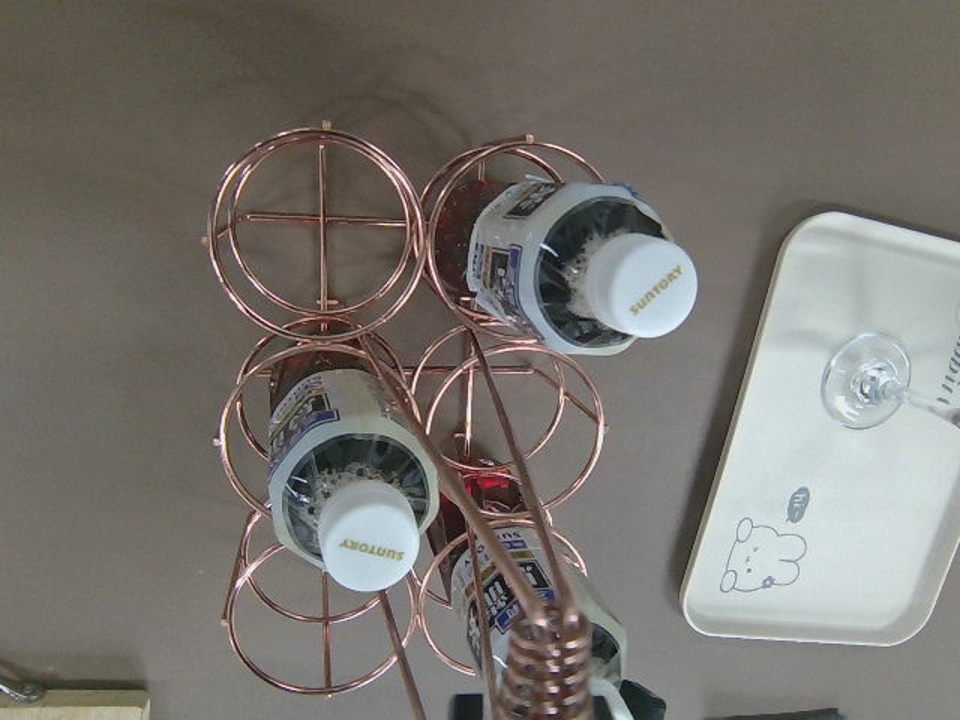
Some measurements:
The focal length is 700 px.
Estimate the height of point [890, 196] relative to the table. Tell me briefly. Measured up from the table, point [890, 196] is at 0.000 meters.
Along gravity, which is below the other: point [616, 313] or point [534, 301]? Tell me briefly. Of point [616, 313] and point [534, 301], point [534, 301] is lower.
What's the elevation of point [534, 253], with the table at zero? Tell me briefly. Measured up from the table, point [534, 253] is at 0.151 meters.
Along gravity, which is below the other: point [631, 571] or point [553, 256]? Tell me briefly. Of point [631, 571] and point [553, 256], point [631, 571] is lower.
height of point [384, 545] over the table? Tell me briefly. Point [384, 545] is 0.196 meters above the table.
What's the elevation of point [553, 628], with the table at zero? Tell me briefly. Point [553, 628] is 0.203 meters above the table.
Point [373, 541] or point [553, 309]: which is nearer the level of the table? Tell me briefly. The one that's lower is point [553, 309].
